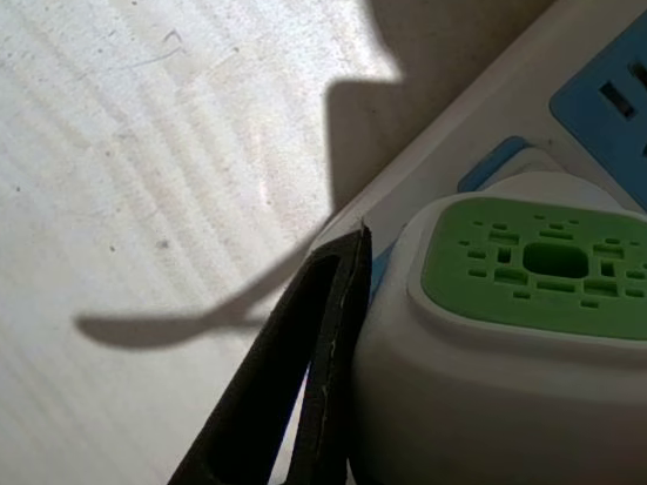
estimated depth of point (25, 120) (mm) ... 212
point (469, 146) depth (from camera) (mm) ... 149
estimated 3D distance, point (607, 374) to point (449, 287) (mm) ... 21
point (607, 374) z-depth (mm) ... 76
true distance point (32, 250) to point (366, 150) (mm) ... 102
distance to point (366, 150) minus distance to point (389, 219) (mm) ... 36
